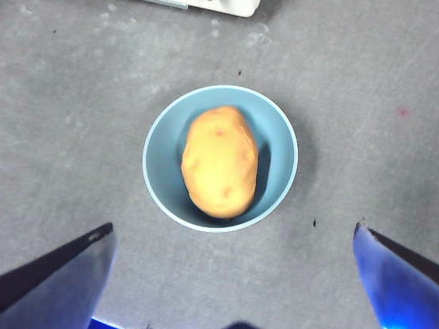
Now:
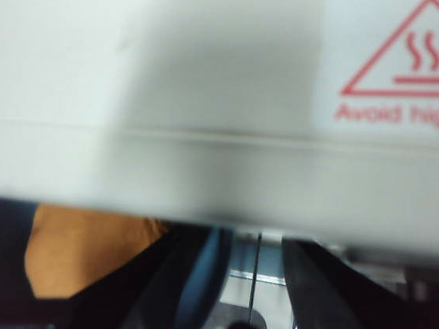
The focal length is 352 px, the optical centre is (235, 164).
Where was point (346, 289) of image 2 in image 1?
on the gripper
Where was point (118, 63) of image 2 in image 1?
out of view
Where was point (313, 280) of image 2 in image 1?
on the gripper
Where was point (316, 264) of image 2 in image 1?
on the gripper
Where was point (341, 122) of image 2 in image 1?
out of view
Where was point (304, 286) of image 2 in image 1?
on the gripper
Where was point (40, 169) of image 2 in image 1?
out of view
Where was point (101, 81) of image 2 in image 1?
out of view
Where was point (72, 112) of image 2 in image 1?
out of view
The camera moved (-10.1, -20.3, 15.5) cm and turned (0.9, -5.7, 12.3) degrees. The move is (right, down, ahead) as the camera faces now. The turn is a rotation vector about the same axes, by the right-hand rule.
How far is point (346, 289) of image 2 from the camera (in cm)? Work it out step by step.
Match in image 1: it moves with the camera, so can't triangulate
Depth: about 7.2 cm
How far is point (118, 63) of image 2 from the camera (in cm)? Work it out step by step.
Match in image 1: out of view, so can't triangulate
Depth: about 7.0 cm
